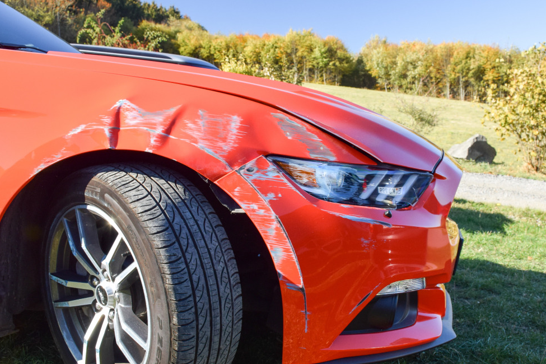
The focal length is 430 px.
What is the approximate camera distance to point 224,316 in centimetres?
137

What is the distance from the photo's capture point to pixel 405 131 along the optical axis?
170 cm

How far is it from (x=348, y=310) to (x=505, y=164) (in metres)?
13.2

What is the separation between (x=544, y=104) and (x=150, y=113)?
11.7 meters

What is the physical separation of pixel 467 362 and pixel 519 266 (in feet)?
6.96

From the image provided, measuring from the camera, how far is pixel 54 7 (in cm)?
2805

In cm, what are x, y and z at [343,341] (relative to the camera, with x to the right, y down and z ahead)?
(23, 52, 139)

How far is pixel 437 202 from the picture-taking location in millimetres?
1504

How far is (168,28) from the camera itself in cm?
4423

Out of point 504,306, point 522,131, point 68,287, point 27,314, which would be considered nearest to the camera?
point 68,287

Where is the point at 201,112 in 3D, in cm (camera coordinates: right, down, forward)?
(-22, -22, 139)

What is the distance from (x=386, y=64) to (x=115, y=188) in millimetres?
47729

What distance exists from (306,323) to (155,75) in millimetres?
964

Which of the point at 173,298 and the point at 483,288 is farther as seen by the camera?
the point at 483,288

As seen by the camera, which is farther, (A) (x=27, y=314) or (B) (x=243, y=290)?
(A) (x=27, y=314)

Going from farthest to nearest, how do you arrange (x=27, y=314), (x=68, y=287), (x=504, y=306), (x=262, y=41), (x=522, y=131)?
(x=262, y=41)
(x=522, y=131)
(x=504, y=306)
(x=27, y=314)
(x=68, y=287)

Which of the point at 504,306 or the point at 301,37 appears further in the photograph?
the point at 301,37

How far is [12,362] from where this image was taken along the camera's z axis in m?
1.86

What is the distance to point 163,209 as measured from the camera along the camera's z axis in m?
1.37

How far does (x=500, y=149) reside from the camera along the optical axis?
18.3 meters

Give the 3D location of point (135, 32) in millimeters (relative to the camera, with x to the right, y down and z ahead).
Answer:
(-11527, -12639, 37814)

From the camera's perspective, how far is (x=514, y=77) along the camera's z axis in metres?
11.0

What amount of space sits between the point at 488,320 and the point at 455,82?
164ft
